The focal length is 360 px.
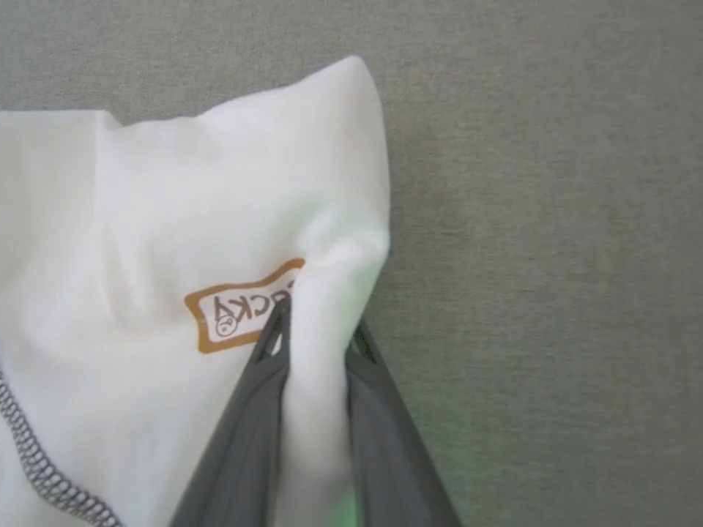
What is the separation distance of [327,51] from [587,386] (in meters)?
0.168

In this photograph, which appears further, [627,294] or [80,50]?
[80,50]

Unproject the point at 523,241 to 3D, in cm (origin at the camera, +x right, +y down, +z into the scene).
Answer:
(6.1, -0.8, 13.5)

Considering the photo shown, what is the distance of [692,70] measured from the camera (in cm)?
15.0

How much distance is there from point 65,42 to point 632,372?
1.005 ft

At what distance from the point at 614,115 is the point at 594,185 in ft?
0.107

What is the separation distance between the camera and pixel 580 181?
13.9 cm

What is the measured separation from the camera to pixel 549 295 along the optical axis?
13.0 centimetres

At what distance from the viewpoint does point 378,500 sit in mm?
56

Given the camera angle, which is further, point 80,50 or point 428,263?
point 80,50

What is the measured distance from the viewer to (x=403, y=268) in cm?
13.5

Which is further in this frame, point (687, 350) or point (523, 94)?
point (523, 94)

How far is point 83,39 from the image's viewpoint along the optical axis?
18.2 centimetres

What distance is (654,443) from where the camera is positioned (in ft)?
0.390

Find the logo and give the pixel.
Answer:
(242, 307)

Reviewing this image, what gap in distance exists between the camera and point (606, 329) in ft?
0.416

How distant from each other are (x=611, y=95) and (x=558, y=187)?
0.047m

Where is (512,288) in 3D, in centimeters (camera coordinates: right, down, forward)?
(5.6, 0.9, 13.1)
